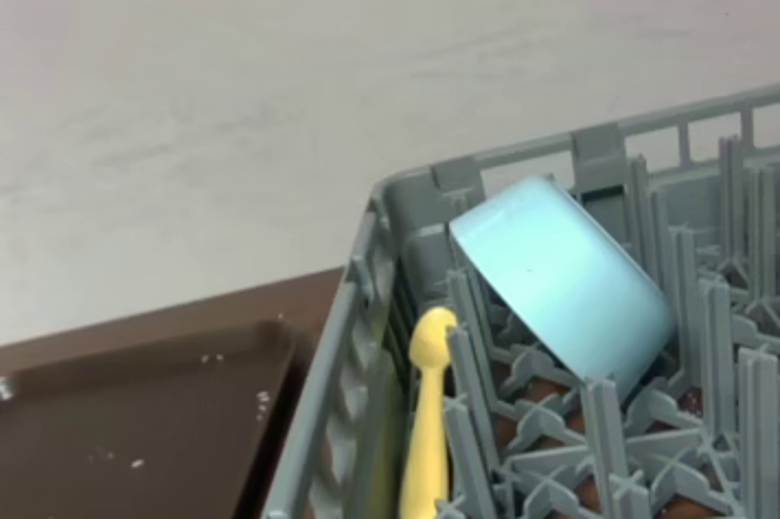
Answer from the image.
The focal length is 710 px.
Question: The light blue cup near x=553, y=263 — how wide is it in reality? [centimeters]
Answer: Around 5.2 centimeters.

